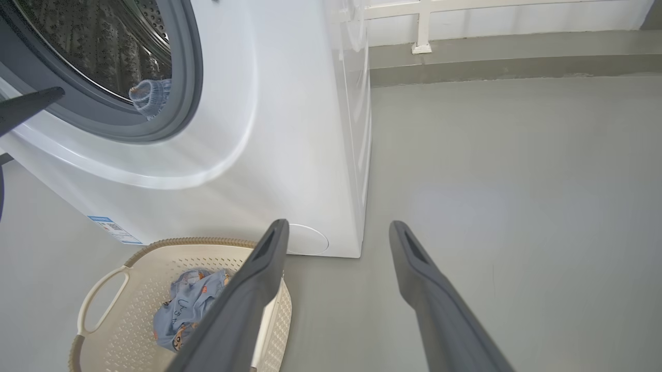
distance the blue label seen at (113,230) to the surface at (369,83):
646mm
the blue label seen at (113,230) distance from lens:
540mm
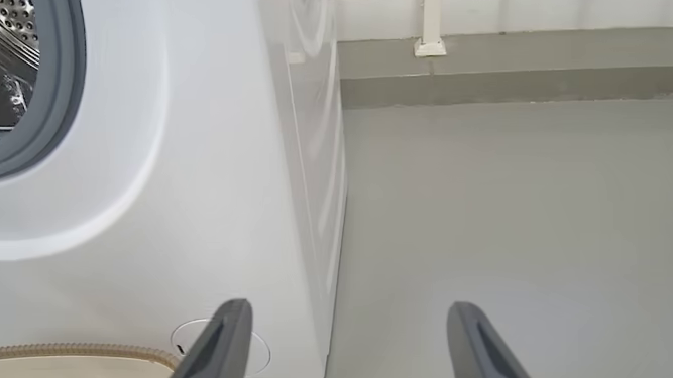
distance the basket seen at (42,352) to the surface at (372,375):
336mm
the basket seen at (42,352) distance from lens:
458mm
